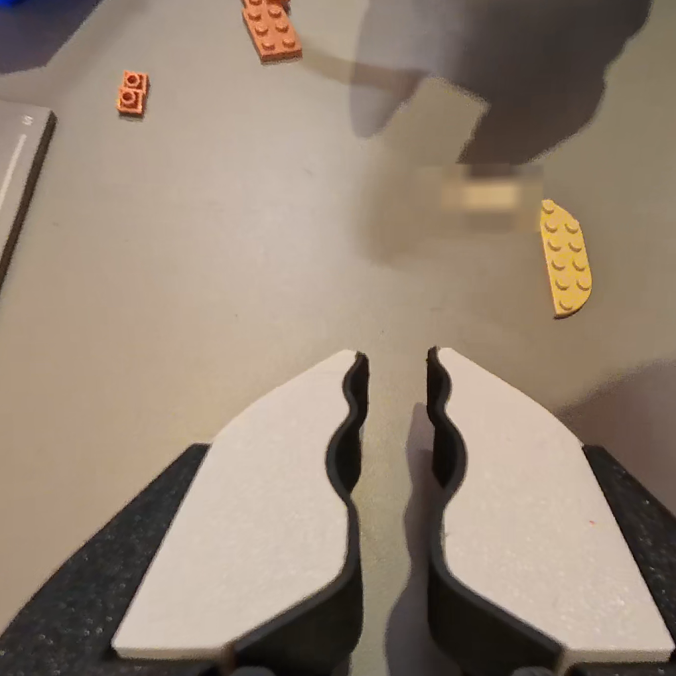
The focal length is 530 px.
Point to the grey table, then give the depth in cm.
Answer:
[190,315], 17.2 cm

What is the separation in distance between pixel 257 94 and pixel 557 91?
0.404 ft

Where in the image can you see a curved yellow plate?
[566,259]

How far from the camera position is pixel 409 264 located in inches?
7.29

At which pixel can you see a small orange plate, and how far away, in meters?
[133,93], 0.203 meters

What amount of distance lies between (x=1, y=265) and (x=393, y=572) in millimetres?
143

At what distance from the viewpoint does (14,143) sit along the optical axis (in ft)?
0.63

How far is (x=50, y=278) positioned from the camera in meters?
0.17

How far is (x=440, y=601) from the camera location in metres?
0.07

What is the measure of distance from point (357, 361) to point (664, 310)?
0.13m

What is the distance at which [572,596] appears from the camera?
6.2 centimetres

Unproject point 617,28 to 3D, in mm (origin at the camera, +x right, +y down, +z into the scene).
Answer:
(131, -139, 250)

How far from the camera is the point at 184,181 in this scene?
19.4 centimetres

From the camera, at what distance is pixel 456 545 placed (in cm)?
7.1

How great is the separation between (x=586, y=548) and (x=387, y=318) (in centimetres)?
11.4

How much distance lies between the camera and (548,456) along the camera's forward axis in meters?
0.09

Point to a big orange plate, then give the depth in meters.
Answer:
(270, 15), 0.229 meters

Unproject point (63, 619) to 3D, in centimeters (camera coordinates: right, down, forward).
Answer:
(-3.3, 3.5, 6.6)
